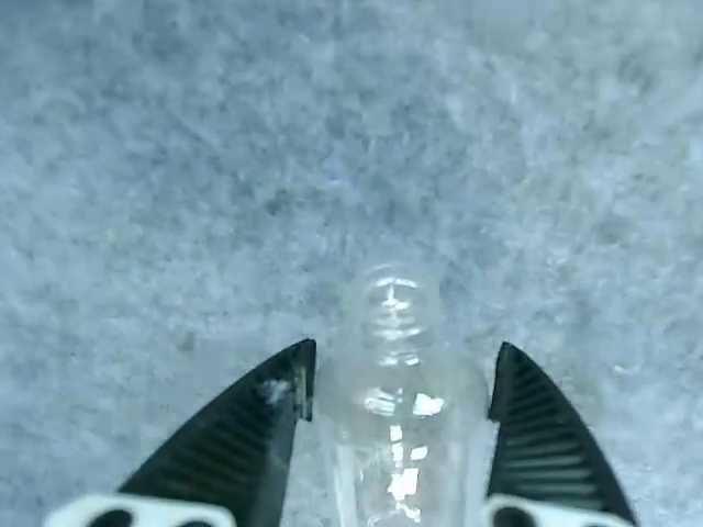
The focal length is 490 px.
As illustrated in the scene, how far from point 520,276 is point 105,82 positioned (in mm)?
106

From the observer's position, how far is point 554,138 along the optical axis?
0.106m

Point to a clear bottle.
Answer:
[395,440]

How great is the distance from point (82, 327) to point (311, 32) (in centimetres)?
10.7

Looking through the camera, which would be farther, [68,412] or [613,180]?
[68,412]

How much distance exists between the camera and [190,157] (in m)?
0.116

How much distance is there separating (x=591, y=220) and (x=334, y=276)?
2.48 inches

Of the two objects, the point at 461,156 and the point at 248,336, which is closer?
the point at 461,156

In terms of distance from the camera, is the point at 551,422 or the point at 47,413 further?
the point at 47,413

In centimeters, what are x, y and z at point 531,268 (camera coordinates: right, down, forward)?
(4.1, 0.1, 12.2)

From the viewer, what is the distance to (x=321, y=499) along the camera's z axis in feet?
0.562

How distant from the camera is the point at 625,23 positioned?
0.094m

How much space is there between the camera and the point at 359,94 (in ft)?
0.346

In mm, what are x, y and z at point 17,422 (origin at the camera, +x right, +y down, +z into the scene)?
(-120, 55, 171)

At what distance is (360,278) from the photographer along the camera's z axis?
128 mm

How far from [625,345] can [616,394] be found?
17mm

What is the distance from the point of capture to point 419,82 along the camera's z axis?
103 mm

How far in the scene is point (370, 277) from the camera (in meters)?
0.127
